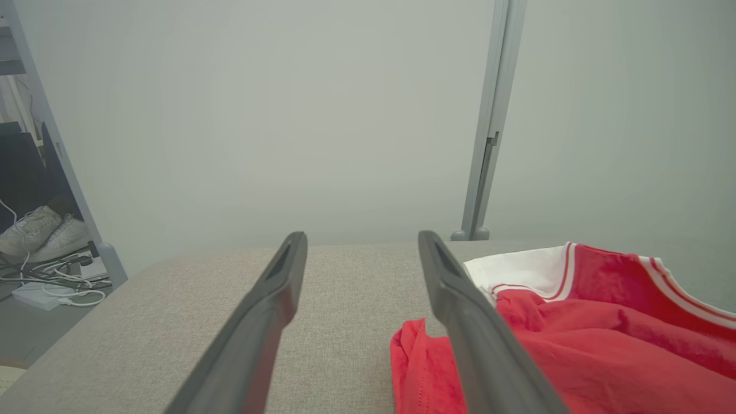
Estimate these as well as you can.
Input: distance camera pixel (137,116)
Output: Approximately 60.4 cm.
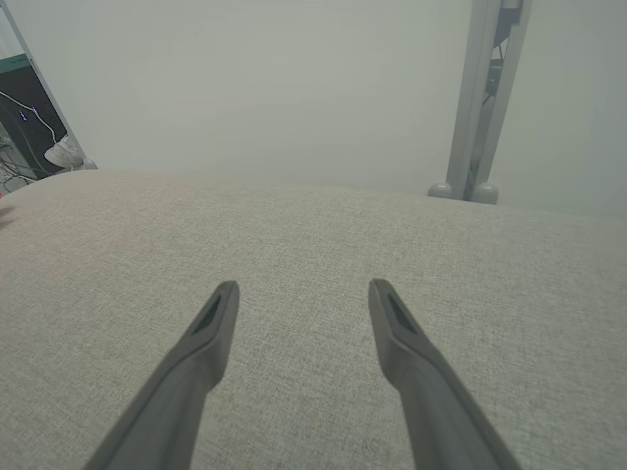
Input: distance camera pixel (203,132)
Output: Approximately 72.3 cm.
